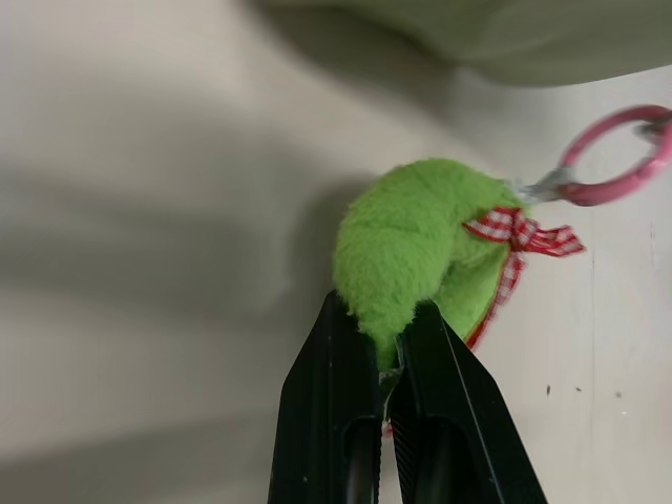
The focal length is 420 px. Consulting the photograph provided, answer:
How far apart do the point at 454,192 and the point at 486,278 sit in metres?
0.030

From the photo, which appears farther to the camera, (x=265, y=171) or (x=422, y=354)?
(x=265, y=171)

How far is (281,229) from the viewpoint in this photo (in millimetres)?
97

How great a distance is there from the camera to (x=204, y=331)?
8.5cm

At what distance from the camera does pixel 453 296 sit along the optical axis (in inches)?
4.21

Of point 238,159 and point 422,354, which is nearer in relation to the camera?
point 422,354

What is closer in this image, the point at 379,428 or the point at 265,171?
the point at 379,428

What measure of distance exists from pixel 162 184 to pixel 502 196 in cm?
7.7

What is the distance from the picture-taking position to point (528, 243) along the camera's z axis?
0.110 m

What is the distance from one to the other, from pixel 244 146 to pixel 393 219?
37 mm

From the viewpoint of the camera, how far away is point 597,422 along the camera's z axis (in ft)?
0.706

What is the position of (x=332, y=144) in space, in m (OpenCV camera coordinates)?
(0.001, -0.028, 0.106)

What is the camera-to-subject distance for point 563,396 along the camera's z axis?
18.7cm

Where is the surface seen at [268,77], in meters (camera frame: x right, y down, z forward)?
(-0.014, -0.040, 0.095)

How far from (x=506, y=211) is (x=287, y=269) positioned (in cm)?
5.5

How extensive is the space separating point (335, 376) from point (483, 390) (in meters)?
0.024

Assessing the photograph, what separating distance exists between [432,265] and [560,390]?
0.147 metres

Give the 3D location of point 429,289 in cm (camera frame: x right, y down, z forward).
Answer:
(1.9, 0.7, 7.8)

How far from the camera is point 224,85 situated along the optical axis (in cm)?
8.8

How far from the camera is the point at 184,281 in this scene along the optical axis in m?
0.083

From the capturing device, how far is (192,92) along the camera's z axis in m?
0.084
